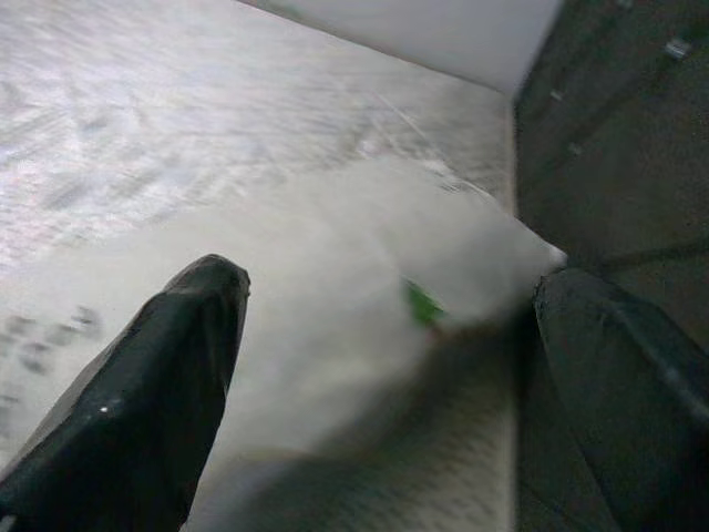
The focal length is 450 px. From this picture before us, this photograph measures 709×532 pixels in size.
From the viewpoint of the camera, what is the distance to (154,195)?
647 mm

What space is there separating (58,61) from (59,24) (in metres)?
0.18

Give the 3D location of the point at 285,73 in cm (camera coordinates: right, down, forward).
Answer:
(-16.4, -43.7, 104.4)

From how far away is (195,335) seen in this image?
0.07 meters

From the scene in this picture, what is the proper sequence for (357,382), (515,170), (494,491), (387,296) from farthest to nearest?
1. (515,170)
2. (494,491)
3. (387,296)
4. (357,382)

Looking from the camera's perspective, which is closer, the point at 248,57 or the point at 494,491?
the point at 494,491

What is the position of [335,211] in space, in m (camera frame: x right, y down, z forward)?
(-0.021, -0.052, 0.463)

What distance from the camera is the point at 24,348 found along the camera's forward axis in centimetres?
32.6

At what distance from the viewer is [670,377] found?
0.204 ft

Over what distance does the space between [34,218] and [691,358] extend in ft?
2.23

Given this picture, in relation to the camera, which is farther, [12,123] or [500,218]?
[12,123]

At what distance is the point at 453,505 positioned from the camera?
42.7 cm

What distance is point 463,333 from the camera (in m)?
0.42

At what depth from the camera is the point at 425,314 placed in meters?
0.40

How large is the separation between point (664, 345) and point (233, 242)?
0.37m

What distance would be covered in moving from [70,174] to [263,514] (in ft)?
1.86

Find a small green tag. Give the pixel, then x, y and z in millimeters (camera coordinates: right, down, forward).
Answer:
[421, 304], at (58, 38, 400)

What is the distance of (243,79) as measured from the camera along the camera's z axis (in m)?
0.98
